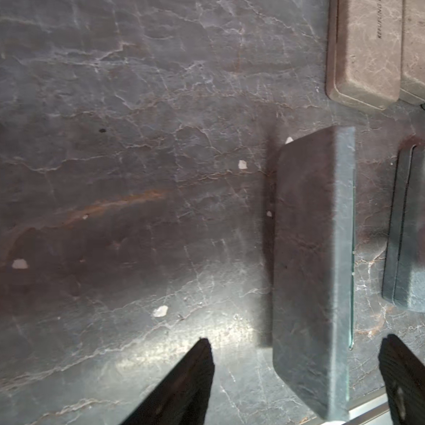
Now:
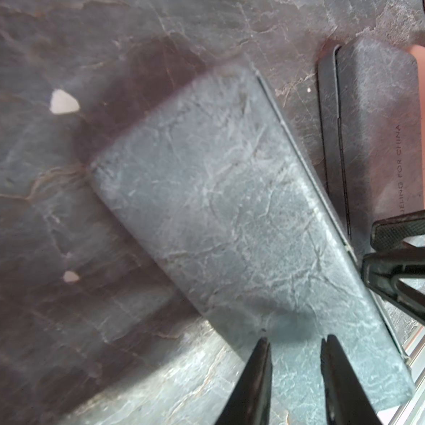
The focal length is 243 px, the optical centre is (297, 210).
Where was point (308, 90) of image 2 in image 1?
[391, 164]
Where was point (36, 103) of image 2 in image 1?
[282, 140]
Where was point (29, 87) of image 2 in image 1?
[282, 133]
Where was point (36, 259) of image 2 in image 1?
[262, 200]
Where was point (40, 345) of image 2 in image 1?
[251, 237]
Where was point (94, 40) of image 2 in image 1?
[307, 120]
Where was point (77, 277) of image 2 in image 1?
[271, 215]
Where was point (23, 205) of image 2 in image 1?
[266, 177]
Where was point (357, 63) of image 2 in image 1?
out of view
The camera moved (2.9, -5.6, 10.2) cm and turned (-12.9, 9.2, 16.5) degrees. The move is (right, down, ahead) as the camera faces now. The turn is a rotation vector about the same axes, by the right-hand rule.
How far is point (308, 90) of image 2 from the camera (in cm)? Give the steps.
Same point in image 1: (391, 164)
Lens distortion: small, but non-square pixels can throw off triangulation
Depth ≈ 16.5 cm
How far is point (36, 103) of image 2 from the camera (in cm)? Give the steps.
Same point in image 1: (282, 140)
Lens distortion: small, but non-square pixels can throw off triangulation
Depth ≈ 9.0 cm
